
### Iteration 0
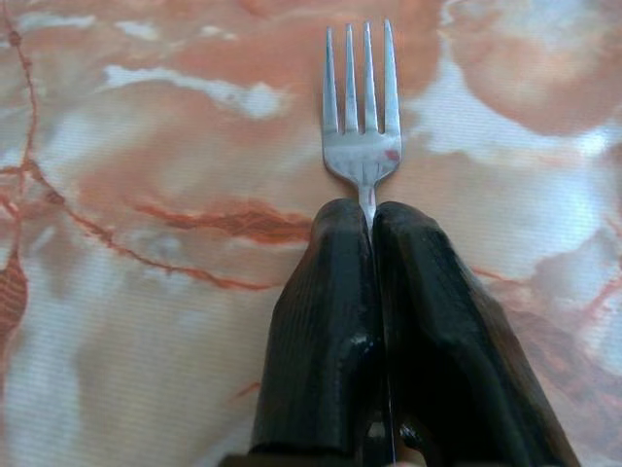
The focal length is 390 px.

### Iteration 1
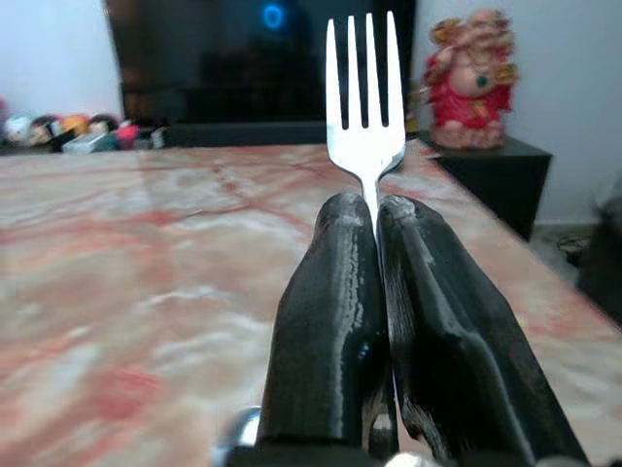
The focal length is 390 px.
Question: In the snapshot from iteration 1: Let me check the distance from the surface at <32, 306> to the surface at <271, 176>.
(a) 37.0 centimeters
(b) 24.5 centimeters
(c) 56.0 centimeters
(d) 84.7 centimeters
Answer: (a) 37.0 centimeters


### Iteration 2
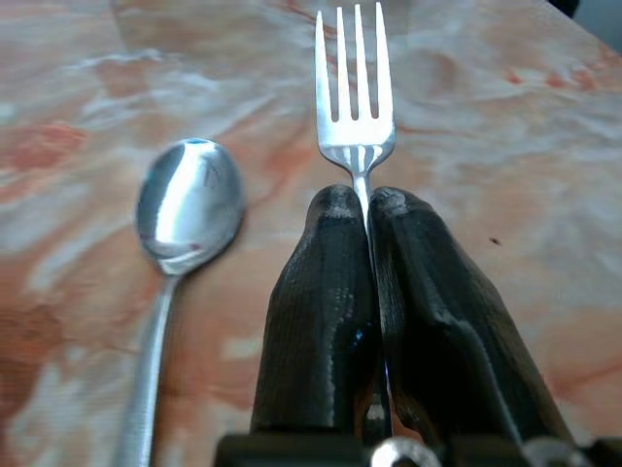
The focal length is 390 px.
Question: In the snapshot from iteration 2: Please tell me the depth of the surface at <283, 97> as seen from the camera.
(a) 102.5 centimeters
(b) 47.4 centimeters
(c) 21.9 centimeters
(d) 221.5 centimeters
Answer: (c) 21.9 centimeters


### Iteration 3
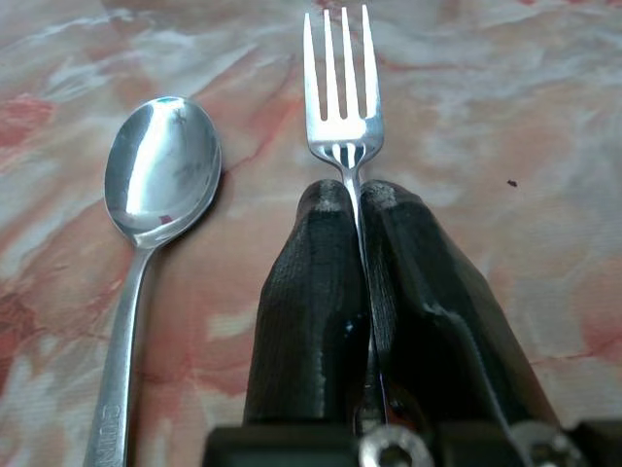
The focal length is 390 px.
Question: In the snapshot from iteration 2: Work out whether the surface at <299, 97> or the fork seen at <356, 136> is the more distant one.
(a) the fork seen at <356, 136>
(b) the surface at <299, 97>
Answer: (b) the surface at <299, 97>


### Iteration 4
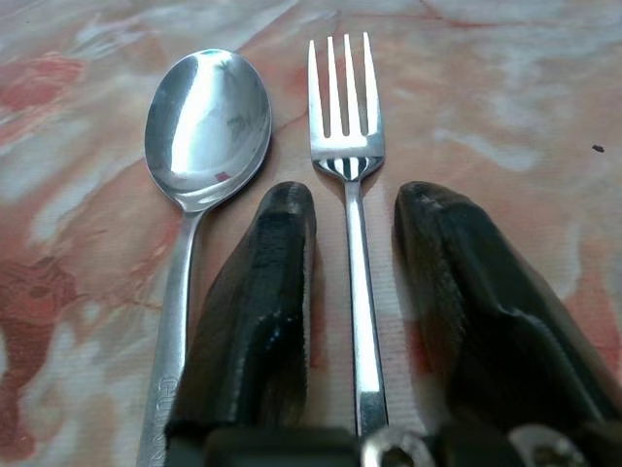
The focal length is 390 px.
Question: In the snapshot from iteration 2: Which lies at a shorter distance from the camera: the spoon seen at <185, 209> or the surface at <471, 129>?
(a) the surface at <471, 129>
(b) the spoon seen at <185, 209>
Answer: (b) the spoon seen at <185, 209>

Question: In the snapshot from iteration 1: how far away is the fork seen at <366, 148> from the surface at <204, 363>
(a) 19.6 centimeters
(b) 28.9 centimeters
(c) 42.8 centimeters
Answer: (a) 19.6 centimeters

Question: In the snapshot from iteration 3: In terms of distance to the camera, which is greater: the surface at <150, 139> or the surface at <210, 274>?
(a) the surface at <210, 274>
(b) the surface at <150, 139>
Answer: (b) the surface at <150, 139>

